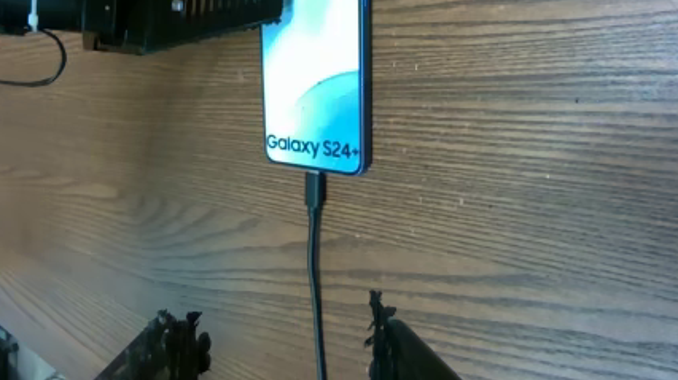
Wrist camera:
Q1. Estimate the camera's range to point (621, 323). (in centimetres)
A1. 23.1 centimetres

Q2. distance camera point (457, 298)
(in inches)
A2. 10.8 inches

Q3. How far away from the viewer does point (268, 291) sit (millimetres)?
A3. 362 millimetres

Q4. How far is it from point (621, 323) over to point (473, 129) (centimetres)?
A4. 10.2 centimetres

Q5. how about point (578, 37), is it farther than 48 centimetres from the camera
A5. Nope

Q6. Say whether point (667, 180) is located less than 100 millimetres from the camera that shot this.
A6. Nope

